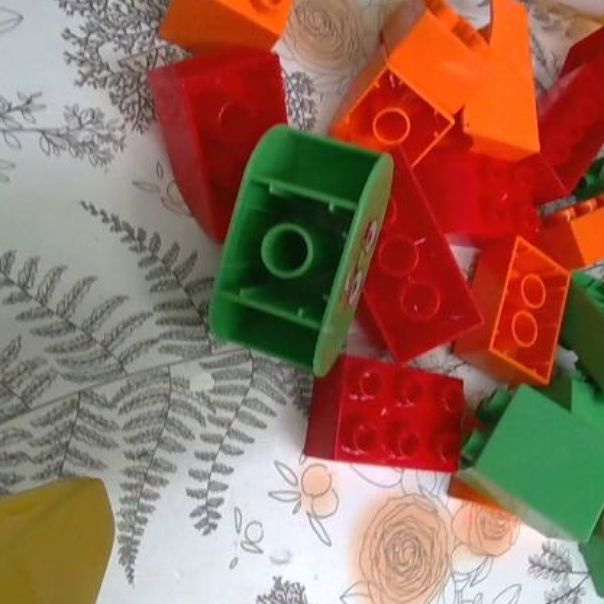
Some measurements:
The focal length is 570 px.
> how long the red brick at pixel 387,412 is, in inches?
2.0 inches
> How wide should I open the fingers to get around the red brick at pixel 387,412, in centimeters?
3.2 centimeters
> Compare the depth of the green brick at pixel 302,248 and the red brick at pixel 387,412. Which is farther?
The red brick
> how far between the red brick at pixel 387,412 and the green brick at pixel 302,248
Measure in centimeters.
6.0 centimeters
